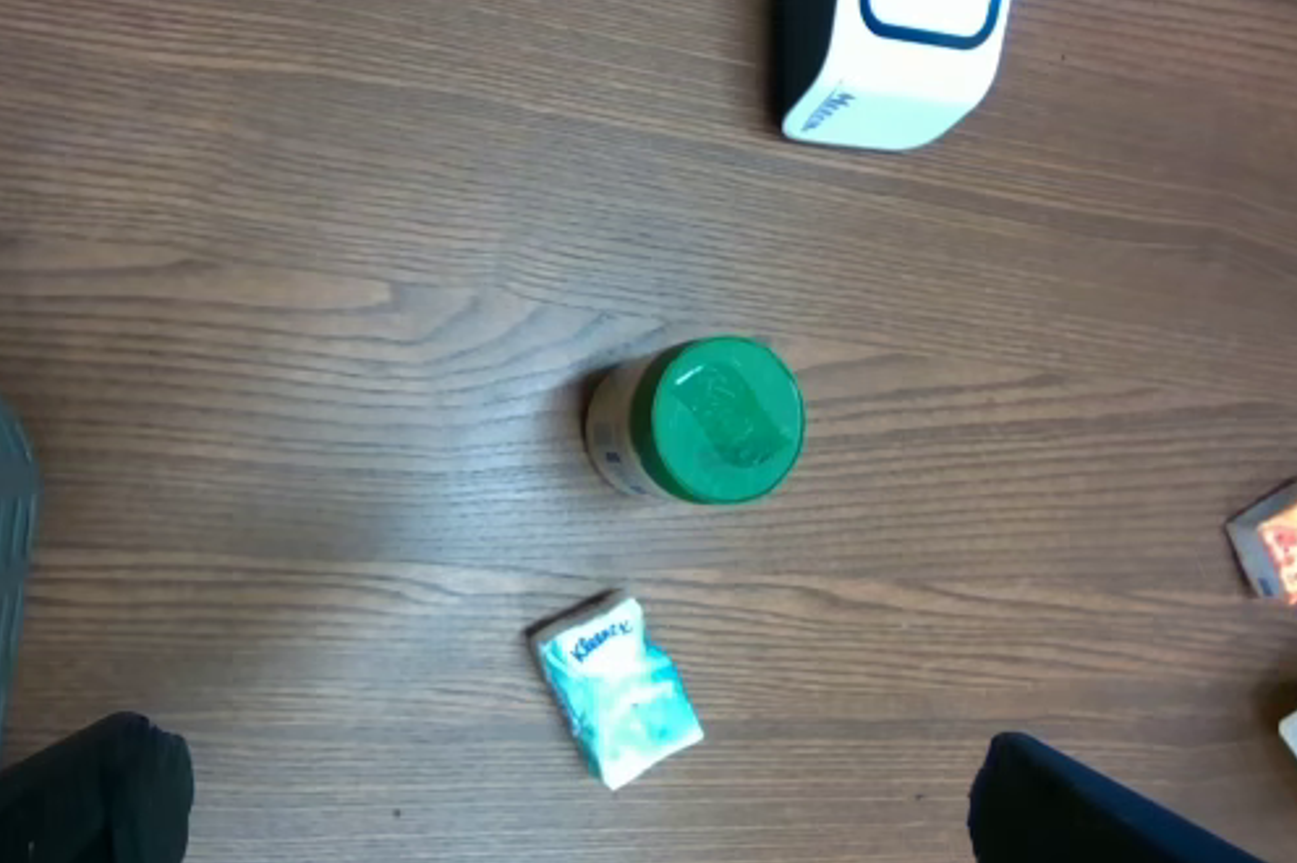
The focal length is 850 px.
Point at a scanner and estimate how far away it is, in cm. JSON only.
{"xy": [887, 58], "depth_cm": 37.2}
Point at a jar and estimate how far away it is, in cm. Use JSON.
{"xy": [704, 424], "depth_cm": 32.2}
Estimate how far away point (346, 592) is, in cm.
36.9
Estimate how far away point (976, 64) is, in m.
0.38
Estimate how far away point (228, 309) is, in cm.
35.6
